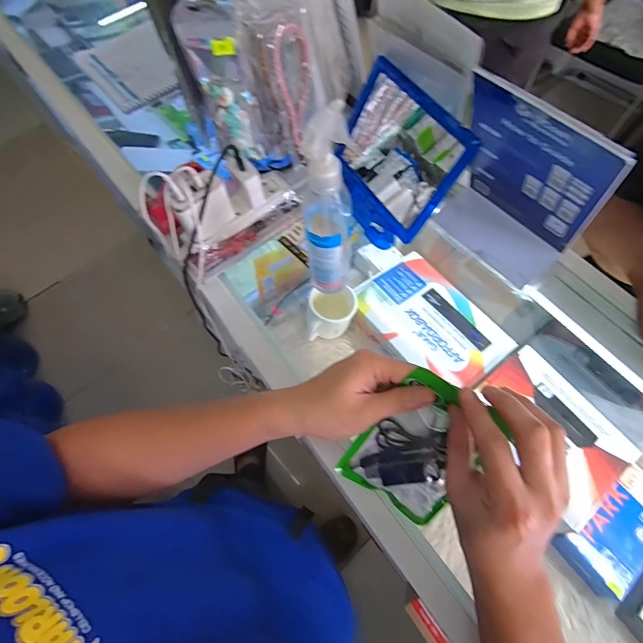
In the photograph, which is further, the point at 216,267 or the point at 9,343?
the point at 9,343

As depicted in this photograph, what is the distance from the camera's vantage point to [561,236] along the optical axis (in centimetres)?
42.4

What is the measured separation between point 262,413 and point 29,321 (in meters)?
1.79

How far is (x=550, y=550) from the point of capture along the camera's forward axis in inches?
20.43

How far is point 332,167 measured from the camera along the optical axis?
30.1 centimetres

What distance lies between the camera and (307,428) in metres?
0.31

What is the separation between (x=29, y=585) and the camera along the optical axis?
191 mm

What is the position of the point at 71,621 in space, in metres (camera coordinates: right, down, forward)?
(-0.127, 0.153, 0.187)

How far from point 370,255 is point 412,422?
471 mm

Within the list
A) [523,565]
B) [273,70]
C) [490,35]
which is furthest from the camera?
[490,35]

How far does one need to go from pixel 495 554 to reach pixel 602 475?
1.348 feet

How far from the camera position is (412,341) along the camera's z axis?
0.64 m

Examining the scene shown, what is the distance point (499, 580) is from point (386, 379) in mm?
164

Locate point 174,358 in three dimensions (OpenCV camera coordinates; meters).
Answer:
(-0.743, 0.188, 1.880)

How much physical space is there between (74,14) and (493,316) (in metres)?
1.63

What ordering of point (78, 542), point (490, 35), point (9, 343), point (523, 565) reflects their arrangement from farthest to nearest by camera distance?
1. point (9, 343)
2. point (490, 35)
3. point (523, 565)
4. point (78, 542)

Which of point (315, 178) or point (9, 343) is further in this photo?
point (9, 343)

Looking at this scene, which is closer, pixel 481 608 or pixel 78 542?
pixel 78 542

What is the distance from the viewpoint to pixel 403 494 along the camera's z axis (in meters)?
0.34

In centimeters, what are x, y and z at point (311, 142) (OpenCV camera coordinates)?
(-0.7, -13.0, 26.9)

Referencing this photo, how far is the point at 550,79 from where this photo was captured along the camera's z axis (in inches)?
83.82

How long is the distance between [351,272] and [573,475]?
1.640 ft

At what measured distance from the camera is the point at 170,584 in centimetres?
24.8
